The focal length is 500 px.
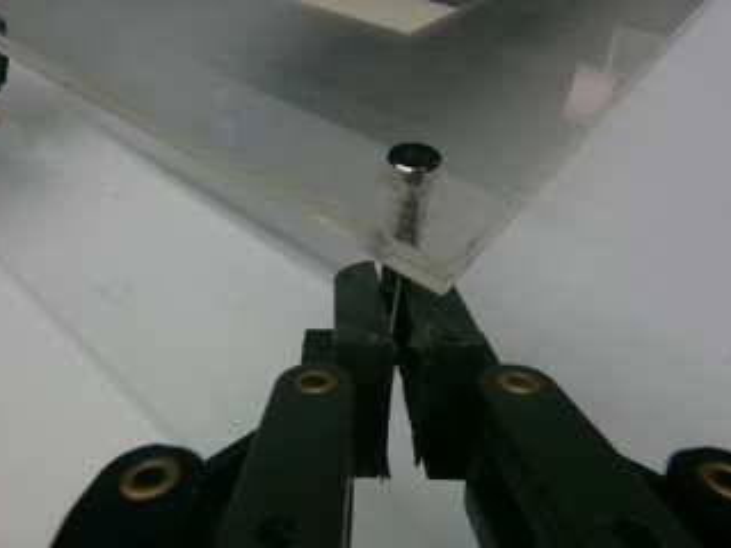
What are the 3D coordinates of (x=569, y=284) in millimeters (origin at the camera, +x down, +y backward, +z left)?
(3, -164, -66)

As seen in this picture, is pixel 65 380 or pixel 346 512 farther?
pixel 65 380

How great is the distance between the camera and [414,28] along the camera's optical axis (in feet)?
0.820

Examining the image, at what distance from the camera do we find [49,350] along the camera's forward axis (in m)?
0.168

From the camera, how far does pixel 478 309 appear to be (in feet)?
0.532

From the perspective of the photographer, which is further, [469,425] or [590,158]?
[590,158]

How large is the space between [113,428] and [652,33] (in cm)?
27.3

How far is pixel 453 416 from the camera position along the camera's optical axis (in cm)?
7.7

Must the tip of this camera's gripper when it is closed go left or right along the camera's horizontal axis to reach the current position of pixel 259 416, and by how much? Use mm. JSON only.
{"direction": "left", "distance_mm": 36}

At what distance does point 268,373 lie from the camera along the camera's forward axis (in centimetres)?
15.6

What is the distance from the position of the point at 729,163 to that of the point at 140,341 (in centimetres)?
22.0

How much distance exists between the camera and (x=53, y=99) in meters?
0.254

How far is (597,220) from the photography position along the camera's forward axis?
0.177 metres

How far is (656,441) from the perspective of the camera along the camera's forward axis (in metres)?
0.136

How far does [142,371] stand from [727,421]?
0.566 feet

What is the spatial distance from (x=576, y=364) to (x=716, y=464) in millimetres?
93

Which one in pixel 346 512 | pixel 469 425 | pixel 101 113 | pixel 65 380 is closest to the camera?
pixel 346 512

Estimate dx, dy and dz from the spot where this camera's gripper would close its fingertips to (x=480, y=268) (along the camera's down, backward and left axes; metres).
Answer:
(-0.008, -0.058, -0.035)

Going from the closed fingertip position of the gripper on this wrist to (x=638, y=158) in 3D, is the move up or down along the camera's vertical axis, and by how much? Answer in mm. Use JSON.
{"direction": "up", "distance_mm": 50}

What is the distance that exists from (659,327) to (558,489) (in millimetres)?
122

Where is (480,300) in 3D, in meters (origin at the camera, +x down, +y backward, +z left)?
(0.009, -0.164, -0.037)

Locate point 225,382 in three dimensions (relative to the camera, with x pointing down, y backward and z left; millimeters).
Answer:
(34, -156, 45)

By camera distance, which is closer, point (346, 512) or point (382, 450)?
point (346, 512)

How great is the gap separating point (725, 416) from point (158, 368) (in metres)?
0.167

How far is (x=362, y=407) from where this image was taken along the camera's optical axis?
78 millimetres

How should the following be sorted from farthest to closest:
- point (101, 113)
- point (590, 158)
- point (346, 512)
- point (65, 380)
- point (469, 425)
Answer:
1. point (101, 113)
2. point (590, 158)
3. point (65, 380)
4. point (469, 425)
5. point (346, 512)

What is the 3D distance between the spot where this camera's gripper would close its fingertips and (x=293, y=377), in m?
0.044
